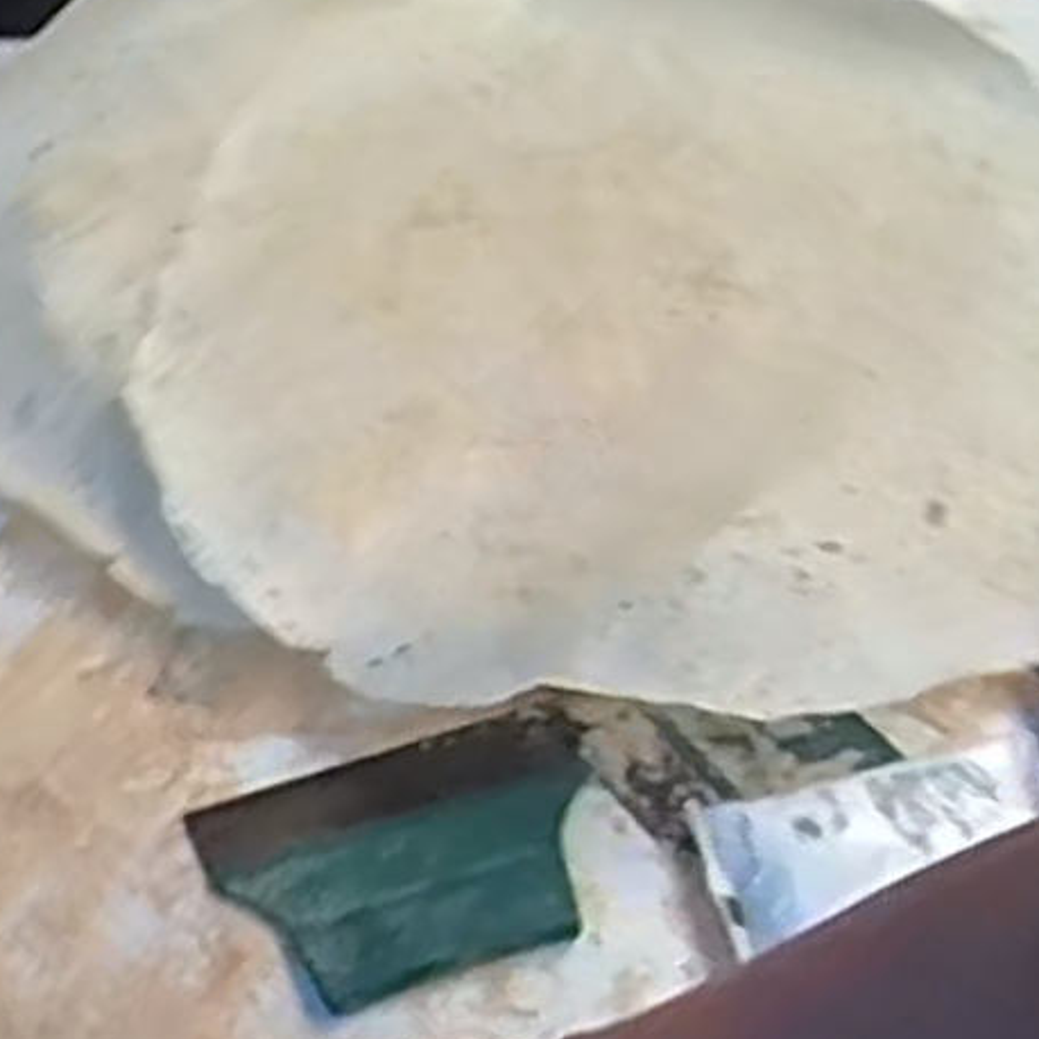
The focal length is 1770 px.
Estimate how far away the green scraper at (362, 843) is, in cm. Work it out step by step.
Edges: (210, 887), (587, 761)
True span ≈ 18.8 cm
Span in pixels = √((587 - 210)² + (887 - 761)²) = 397 px
Depth = focal length · true span / span in pixels = 1770 · 18.8 / 397 = 83.8 cm
